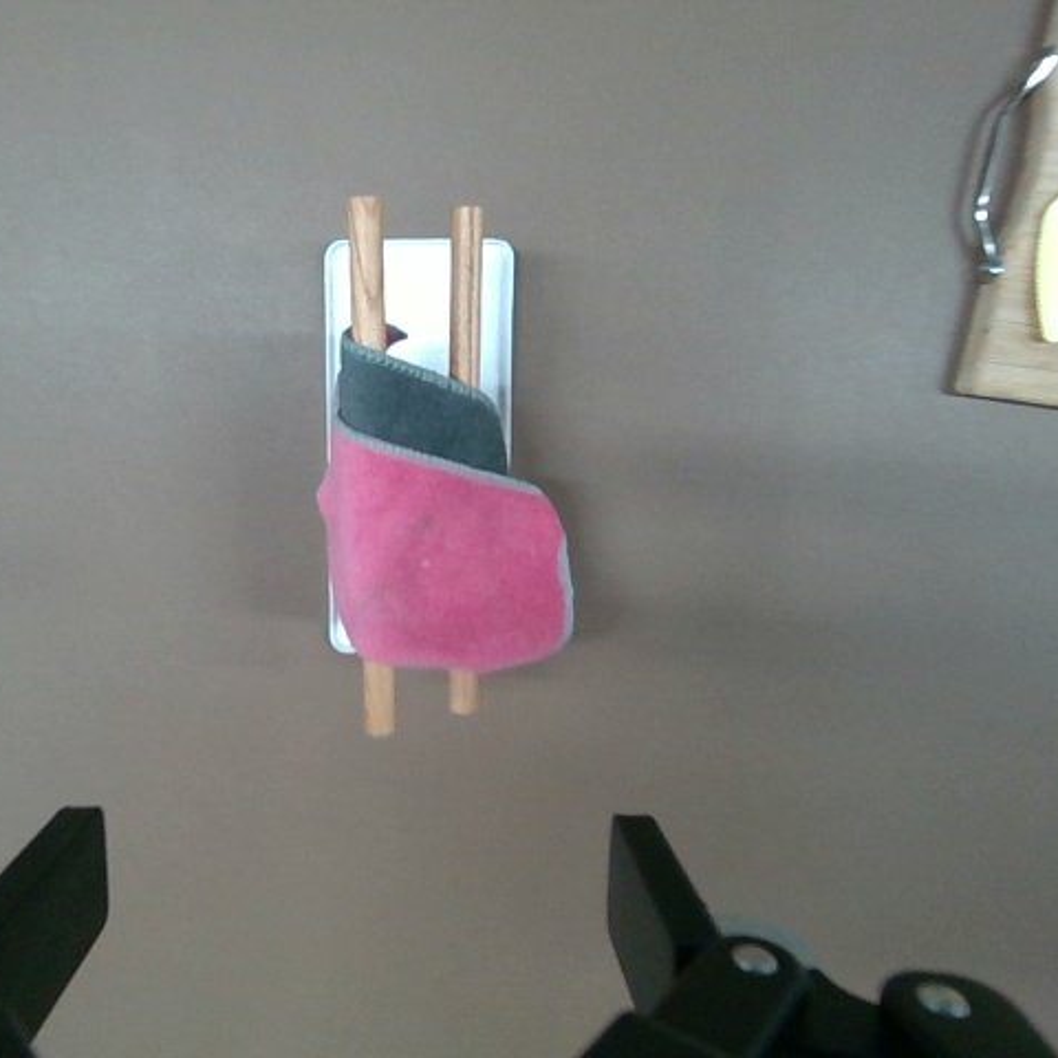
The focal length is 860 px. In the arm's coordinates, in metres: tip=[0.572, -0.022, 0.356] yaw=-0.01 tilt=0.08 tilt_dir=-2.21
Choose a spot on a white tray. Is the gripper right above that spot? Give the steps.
White tray: pixel (415, 263)
Where the gripper would land: (415, 599)
Offset right in the image: about -0.003 m
Offset up in the image: about 0.166 m
Image right, in the arm's axes = (cos(yaw), sin(yaw)) = (cos(-0.01), sin(-0.01)) = (1.000, -0.010)
Image up, in the arm's axes = (-sin(yaw), cos(yaw)) = (0.010, 1.000)
Move = offset right * image right + offset up * image up = -0.003 * (1.000, -0.010) + 0.166 * (0.010, 1.000) = (-0.001, 0.166) m
Target = tip + move = (0.572, -0.022) + (-0.001, 0.166) = (0.571, 0.144) m
Length of the move = sqrt((-0.001)^2 + 0.166^2) = 0.166 m
Lined up (within 0.02 m)? 0.166 >= 0.02, so no
